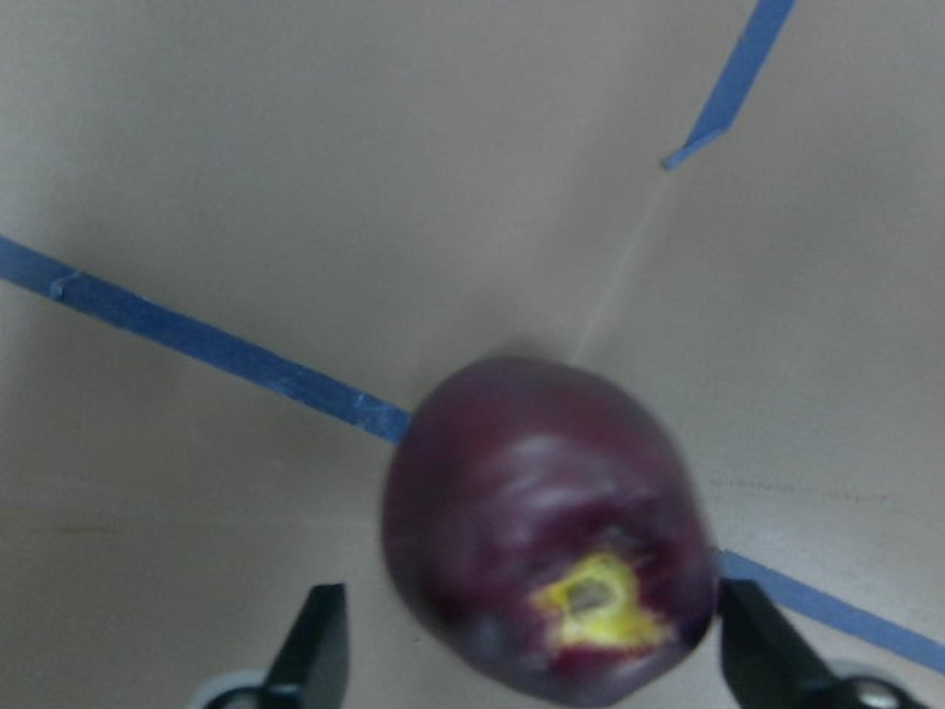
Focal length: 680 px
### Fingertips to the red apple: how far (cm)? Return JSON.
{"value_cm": 3.3}

